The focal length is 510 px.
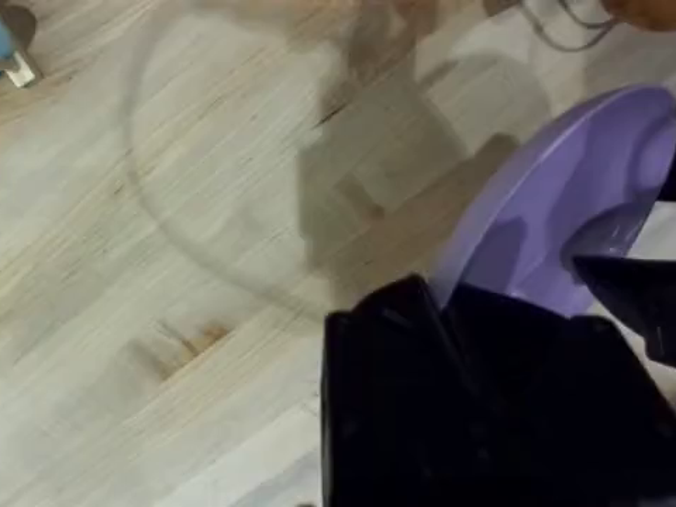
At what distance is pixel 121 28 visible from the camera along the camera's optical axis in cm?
36.5

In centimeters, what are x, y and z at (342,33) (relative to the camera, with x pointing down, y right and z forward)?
(-16.2, 0.3, 37.9)

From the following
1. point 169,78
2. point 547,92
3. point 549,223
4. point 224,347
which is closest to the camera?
point 549,223

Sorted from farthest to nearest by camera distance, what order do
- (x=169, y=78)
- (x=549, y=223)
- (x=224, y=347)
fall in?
(x=224, y=347), (x=169, y=78), (x=549, y=223)

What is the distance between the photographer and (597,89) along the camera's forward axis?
406mm

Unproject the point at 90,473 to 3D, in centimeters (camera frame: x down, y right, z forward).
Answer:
(20.2, -22.6, 45.7)

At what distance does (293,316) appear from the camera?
0.434 m

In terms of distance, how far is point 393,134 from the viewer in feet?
1.316

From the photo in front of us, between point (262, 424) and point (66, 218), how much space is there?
242 mm

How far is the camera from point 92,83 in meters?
0.373

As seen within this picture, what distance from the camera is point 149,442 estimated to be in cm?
45.4

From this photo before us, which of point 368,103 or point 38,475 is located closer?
point 368,103

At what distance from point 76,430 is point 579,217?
43.6cm

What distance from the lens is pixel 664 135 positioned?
218 millimetres

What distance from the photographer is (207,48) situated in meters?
0.373

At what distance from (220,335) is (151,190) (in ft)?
0.437

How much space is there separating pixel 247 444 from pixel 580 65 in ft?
1.374

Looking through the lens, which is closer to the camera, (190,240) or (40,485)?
(190,240)

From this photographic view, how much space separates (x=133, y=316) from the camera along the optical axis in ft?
1.382

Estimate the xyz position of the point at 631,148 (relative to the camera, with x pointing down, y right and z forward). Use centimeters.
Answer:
(-4.4, 12.2, 22.0)

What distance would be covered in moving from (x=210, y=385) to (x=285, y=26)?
299 mm

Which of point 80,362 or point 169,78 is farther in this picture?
point 80,362

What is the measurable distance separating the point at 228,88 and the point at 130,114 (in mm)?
77
